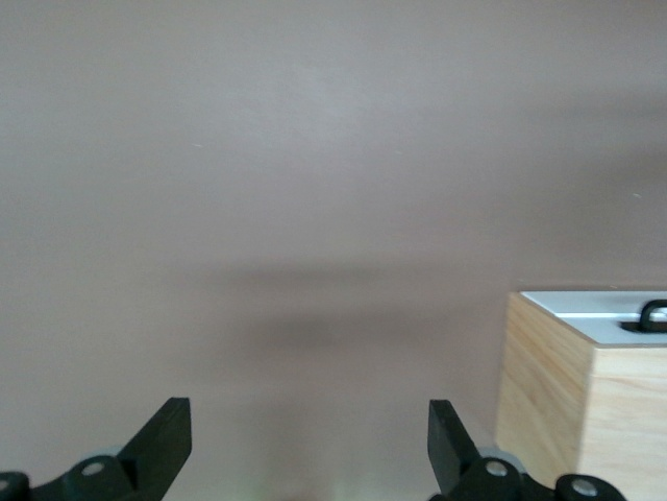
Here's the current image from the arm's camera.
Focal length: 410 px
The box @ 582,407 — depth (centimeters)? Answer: 41.9 cm
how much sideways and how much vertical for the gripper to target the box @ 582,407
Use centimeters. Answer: right by 26.7 cm / down by 11.9 cm
